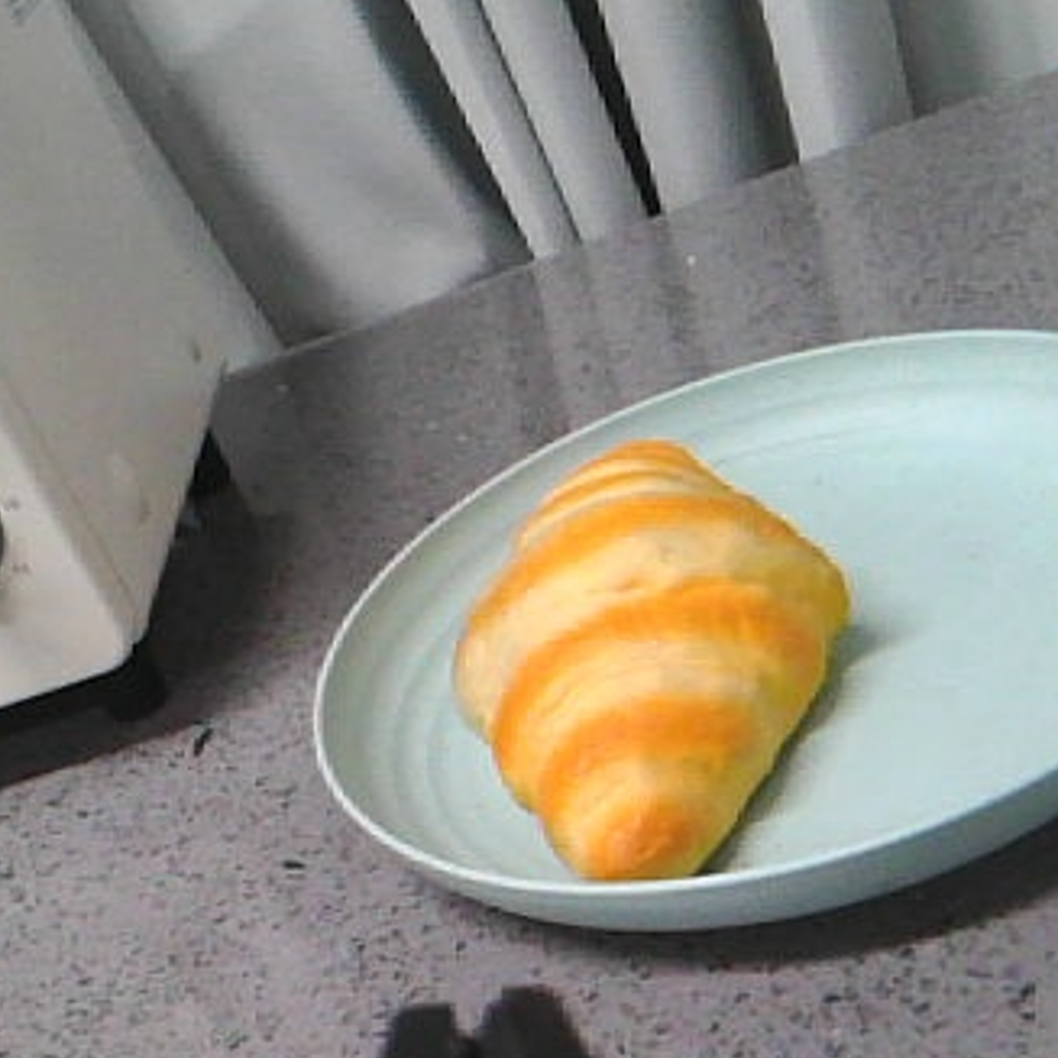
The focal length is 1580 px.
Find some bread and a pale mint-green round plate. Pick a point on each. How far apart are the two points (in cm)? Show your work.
Bread: pixel (651, 635), depth ≈ 30.0 cm
Pale mint-green round plate: pixel (1046, 509), depth ≈ 34.9 cm
Gap in the image plane ≈ 9.6 cm
Depth gap = 34.9 - 30.0 = 4.9 cm
Distance = sqrt(gap in the image plane^2 + depth gap^2) = sqrt(9.6^2 + 4.9^2) = 10.8 cm
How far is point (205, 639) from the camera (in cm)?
46.2
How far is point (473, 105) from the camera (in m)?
0.607
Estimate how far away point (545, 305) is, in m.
0.593
